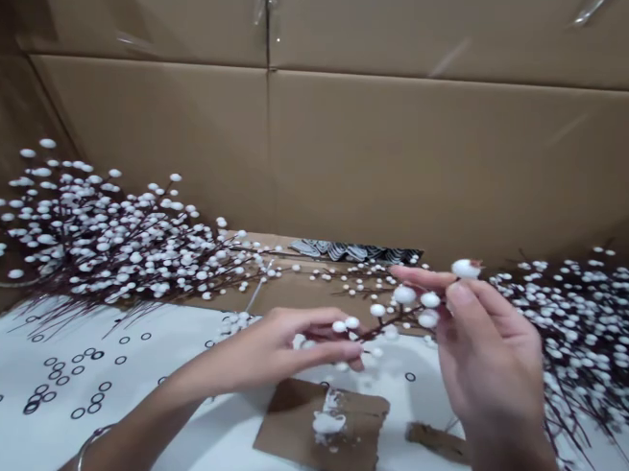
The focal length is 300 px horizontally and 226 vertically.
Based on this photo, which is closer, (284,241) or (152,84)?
(152,84)

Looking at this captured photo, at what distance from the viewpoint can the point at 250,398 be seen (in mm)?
398

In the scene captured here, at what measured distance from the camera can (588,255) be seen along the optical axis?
53.6cm

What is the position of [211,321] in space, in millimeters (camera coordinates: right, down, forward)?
(-164, 181, 500)

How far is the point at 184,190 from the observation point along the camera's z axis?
1.748ft

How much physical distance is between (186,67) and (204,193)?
249mm

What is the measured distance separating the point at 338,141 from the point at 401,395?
0.470 m

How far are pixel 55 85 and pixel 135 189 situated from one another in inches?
9.07

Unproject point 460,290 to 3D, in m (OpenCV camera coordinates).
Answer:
(0.091, 0.045, 0.192)

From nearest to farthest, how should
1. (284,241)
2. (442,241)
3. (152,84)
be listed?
(152,84)
(442,241)
(284,241)

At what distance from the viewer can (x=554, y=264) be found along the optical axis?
1.829 ft

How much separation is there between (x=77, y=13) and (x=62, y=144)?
0.249 m

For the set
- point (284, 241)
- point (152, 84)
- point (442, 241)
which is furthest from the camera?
point (284, 241)

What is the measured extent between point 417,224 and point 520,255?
19.4cm

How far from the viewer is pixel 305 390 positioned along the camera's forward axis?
40.7 centimetres

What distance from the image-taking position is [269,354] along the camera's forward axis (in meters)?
0.224

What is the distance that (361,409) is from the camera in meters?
0.380

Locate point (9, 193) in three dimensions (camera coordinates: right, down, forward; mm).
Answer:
(-445, -83, 436)

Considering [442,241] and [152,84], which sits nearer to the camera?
[152,84]

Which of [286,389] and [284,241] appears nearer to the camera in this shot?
[286,389]

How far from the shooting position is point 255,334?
0.230 m

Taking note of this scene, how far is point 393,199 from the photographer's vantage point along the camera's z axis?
0.491m

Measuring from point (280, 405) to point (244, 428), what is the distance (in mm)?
49
